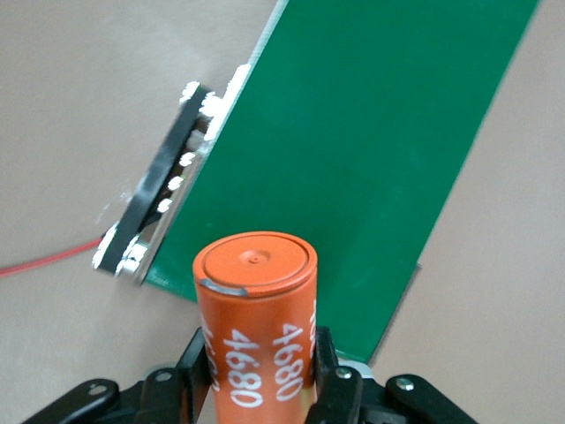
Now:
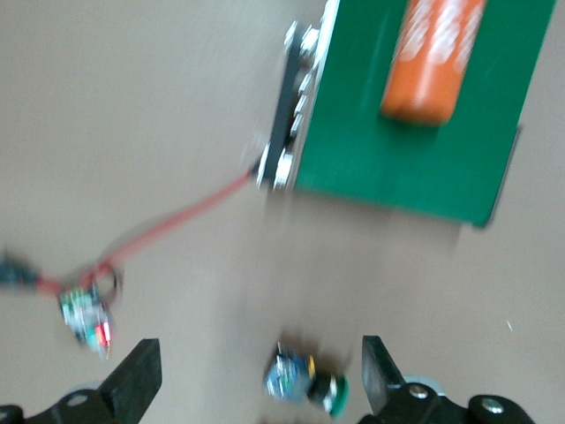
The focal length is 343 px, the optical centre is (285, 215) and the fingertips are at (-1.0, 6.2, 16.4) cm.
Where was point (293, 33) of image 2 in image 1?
[192, 94]
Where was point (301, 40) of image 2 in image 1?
[200, 103]
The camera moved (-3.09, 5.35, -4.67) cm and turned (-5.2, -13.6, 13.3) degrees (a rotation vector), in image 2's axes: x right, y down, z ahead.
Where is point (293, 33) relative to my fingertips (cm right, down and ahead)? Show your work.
Match in image 1: (192, 94)
Lens distortion: small
With the camera's turn undone = (192, 94) rotated by (5.2, 13.6, -13.3) degrees = (245, 80)
Shift in x = 245 - 293 = -48 px
Pixels from centre = 245 - 285 = -40 px
Depth = (focal length * move right - pixels from centre * move ahead) / shift = (343 * (-3.09) - (-40) * (-4.67)) / (-48) = (-1059.87 - 186.8) / (-48) = -1246.67 / (-48) = 26.0 cm
Right of the camera ~ 0.6 cm
Down from the camera ~ -14.0 cm
Offset = (right, down, depth) - fingertips = (0.6, -14.0, 26.0) - (-1.0, 6.2, 16.4) = (1.6, -20.2, 9.6) cm
Between the fingers? no
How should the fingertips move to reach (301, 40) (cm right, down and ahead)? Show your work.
Match in image 1: (200, 103)
Lens distortion: small
With the camera's turn undone = (200, 103) rotated by (5.2, 13.6, -13.3) degrees = (254, 86)
Shift in x = 254 - 301 = -47 px
Pixels from centre = 254 - 285 = -31 px
Depth = (focal length * move right - pixels from centre * move ahead) / shift = (343 * (-3.09) - (-31) * (-4.67)) / (-47) = (-1059.87 - 144.77) / (-47) = -1204.64 / (-47) = 25.6 cm
Right of the camera ~ 1.2 cm
Down from the camera ~ -13.3 cm
Offset = (right, down, depth) - fingertips = (1.2, -13.3, 25.6) - (-1.0, 6.2, 16.4) = (2.2, -19.5, 9.2) cm
Between the fingers? no
